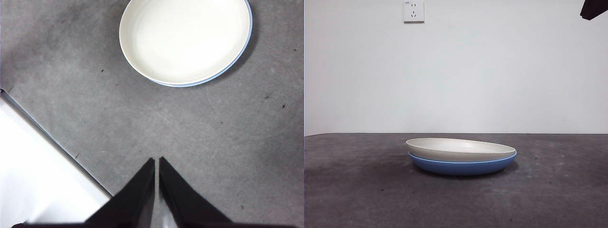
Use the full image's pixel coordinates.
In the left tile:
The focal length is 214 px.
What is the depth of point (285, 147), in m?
0.285
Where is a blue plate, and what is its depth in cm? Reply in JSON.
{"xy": [249, 33], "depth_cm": 30.8}
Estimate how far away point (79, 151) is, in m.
0.368
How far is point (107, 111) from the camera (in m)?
0.373
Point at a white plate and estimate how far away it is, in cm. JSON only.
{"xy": [185, 38], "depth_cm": 35.8}
